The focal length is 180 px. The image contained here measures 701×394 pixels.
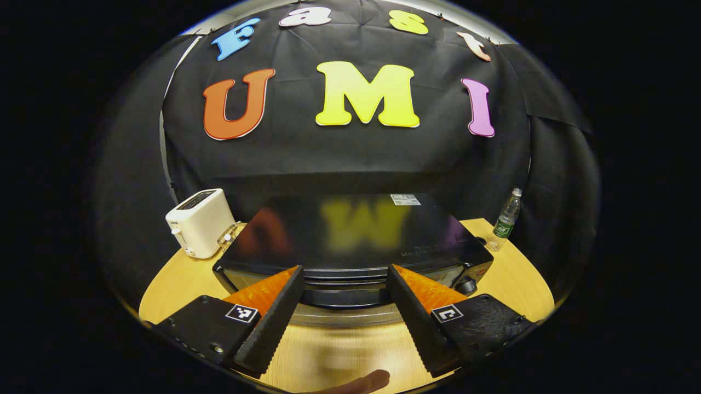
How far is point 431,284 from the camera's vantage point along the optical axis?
10.0 cm

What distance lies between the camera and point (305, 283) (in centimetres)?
13.6

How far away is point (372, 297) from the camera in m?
0.133

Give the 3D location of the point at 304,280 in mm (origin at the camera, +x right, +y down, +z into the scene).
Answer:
(-39, 81, 136)

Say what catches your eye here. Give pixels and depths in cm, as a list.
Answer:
- black electric oven [356, 246]: 17.7 cm
- cream-white toaster [200, 221]: 32.9 cm
- dark knob [466, 284]: 15.1 cm

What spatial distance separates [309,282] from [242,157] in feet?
1.817

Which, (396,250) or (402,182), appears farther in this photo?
(402,182)

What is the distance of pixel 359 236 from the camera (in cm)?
19.4

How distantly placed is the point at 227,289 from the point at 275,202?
0.597 feet

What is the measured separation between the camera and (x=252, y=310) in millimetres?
64

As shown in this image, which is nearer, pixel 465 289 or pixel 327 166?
pixel 465 289

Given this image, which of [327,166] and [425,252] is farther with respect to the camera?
[327,166]

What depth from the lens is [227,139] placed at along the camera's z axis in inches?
18.60

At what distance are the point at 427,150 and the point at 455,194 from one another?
234 millimetres

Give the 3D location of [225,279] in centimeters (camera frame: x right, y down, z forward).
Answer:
(-13.7, 10.1, 14.1)

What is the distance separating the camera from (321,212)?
248 mm

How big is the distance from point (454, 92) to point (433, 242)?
0.641 meters

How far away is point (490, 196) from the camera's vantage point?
1.974 ft
